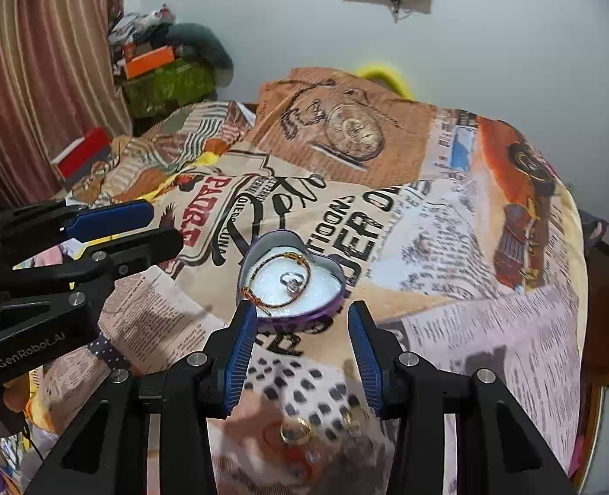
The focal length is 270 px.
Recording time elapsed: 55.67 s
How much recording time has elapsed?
The elapsed recording time is 55.67 s.
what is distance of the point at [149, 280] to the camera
About 10.4 inches.
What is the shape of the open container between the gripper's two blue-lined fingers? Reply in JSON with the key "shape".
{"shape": "heart"}
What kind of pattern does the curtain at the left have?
The curtain has vertical stripes.
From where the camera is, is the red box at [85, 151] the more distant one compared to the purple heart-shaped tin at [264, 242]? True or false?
True
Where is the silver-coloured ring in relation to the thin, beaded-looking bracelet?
The ring is inside the loop of the bracelet.
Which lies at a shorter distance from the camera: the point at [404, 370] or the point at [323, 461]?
The point at [404, 370], by the look of it.
